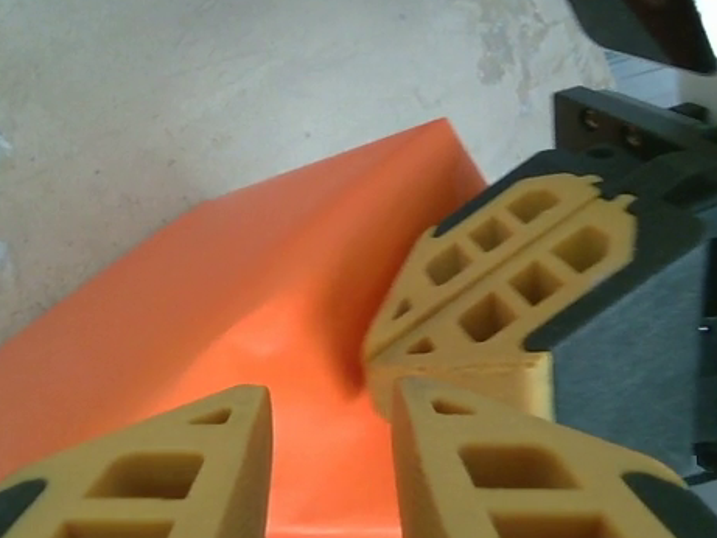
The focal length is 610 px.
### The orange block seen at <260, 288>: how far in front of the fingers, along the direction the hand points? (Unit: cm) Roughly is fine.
Approximately 4 cm.

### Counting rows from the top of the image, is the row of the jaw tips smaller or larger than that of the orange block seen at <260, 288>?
Larger.

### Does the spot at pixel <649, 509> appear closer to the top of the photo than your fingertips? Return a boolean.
False.

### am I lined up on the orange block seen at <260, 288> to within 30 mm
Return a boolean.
True

